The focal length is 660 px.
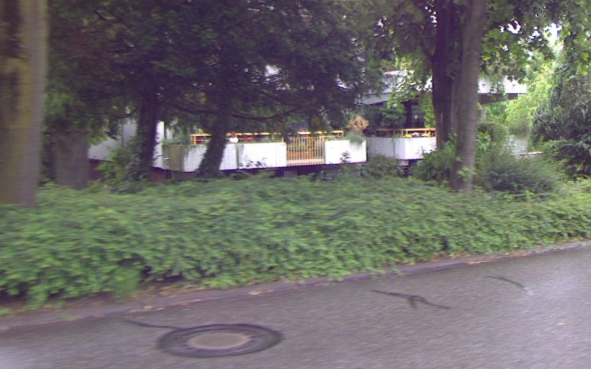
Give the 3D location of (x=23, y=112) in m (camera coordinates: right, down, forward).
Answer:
(-2.77, -0.71, 6.72)

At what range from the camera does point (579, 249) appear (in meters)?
9.96

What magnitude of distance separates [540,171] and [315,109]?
742 centimetres

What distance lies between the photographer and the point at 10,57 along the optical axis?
6.47m

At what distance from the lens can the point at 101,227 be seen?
659 cm

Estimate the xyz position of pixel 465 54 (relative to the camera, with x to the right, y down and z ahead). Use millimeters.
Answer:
(2715, -1992, 10283)

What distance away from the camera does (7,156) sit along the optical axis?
6.78 meters

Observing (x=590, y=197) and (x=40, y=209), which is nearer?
(x=40, y=209)

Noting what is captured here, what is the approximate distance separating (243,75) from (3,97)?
6.76 meters

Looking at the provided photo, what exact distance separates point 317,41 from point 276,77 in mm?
1160

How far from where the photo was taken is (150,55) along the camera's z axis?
11954mm

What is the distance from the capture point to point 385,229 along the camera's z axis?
26.4 ft

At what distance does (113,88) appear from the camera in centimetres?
1219

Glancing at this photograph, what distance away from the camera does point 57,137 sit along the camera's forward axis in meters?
10.7

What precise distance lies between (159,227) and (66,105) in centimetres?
506

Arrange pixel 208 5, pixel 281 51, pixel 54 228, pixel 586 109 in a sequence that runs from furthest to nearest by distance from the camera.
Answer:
pixel 586 109 > pixel 281 51 > pixel 208 5 > pixel 54 228

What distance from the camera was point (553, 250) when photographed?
9.38 metres

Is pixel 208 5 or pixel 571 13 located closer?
pixel 208 5

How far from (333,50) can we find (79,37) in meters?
5.15

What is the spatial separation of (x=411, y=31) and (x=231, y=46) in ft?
20.5

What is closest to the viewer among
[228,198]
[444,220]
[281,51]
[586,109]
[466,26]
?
[228,198]

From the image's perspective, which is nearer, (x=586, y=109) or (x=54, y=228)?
(x=54, y=228)

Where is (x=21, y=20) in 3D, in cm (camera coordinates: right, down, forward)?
(-269, -155, 642)
